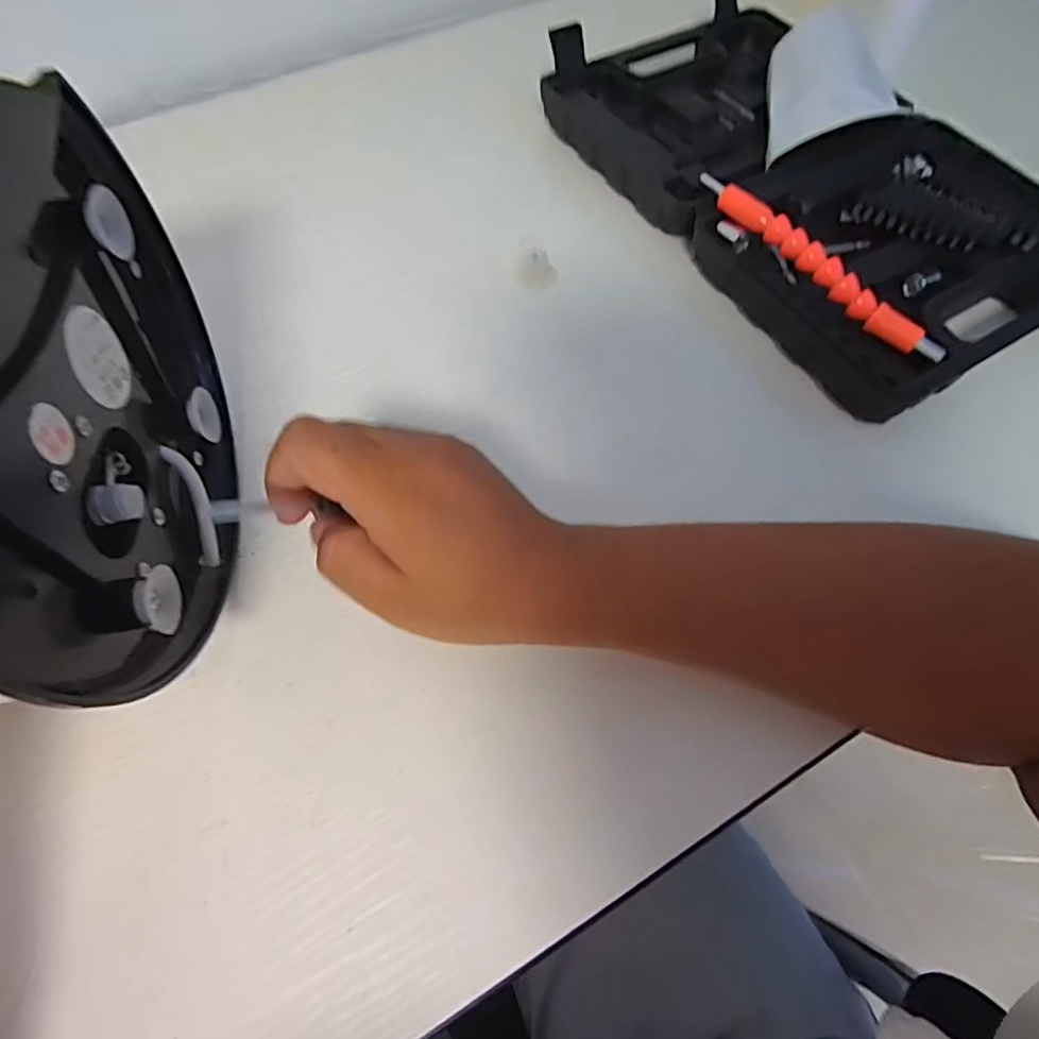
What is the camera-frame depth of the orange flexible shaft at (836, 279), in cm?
34.0
